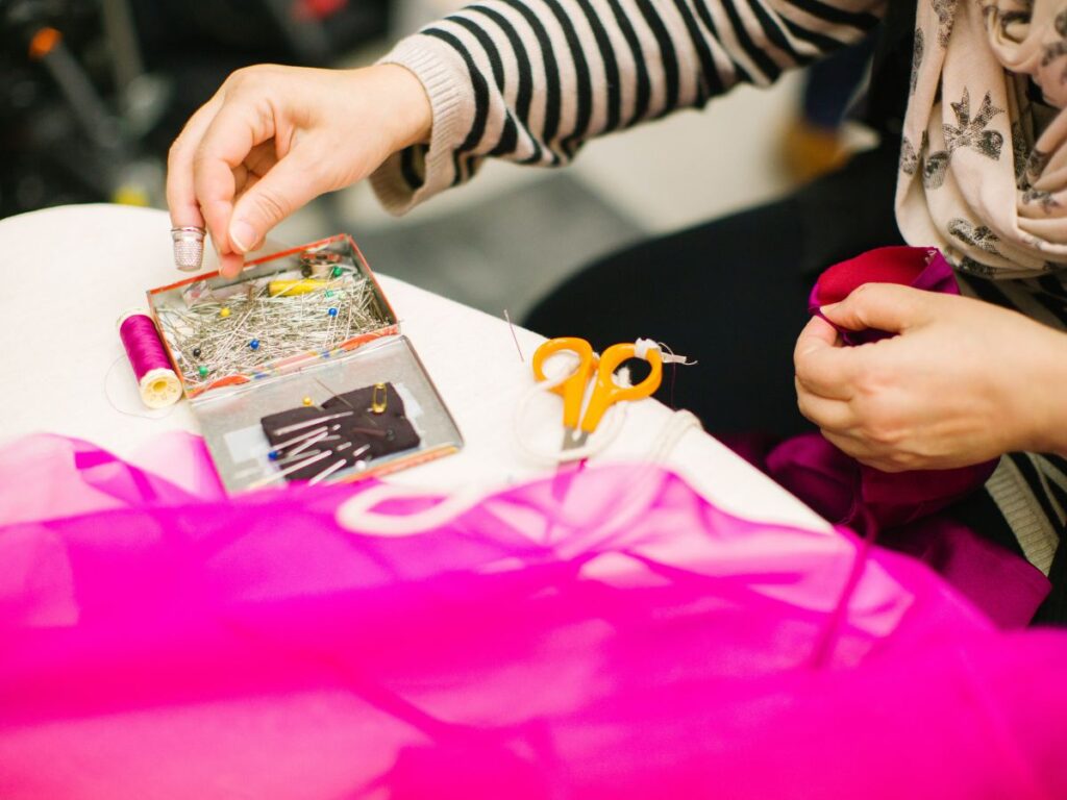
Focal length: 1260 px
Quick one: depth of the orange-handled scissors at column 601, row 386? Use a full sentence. Seen from the camera, the orange-handled scissors at column 601, row 386 lie at a depth of 24.0in.
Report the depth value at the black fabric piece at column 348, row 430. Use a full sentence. From the viewpoint of this photo, the black fabric piece at column 348, row 430 is 23.5in away.
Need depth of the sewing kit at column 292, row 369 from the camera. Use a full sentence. The distance from the camera to the sewing kit at column 292, row 369 is 24.8in.
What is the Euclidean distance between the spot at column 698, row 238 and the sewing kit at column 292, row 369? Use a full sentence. From the spot at column 698, row 238 to the sewing kit at column 292, row 369 it is 13.1in.
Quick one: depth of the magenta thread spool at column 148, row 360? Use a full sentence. The magenta thread spool at column 148, row 360 has a depth from the camera of 24.3in.
